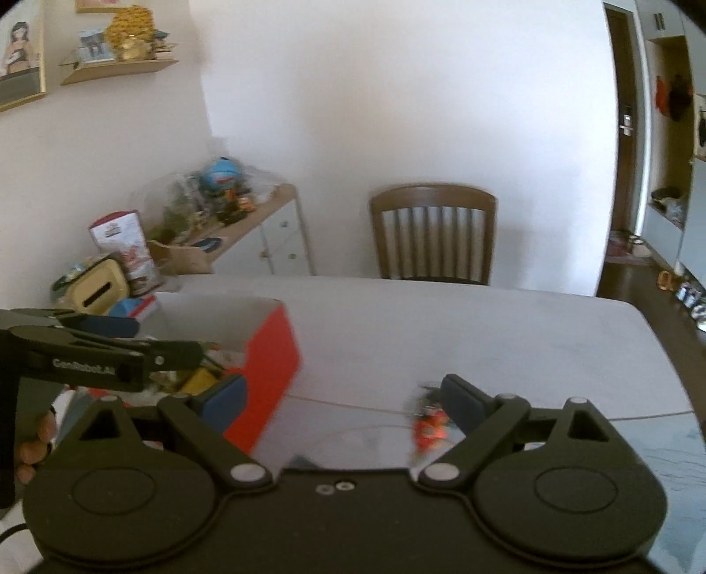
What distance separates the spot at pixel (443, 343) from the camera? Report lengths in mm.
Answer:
465 mm
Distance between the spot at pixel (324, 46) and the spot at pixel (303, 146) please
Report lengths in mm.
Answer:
411 mm
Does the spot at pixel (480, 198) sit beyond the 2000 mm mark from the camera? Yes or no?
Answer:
no
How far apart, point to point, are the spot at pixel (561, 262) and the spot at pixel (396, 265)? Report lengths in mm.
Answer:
690 mm
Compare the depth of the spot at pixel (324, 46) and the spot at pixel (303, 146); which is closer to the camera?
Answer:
the spot at pixel (324, 46)
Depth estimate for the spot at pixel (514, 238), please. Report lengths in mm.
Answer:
1137 mm
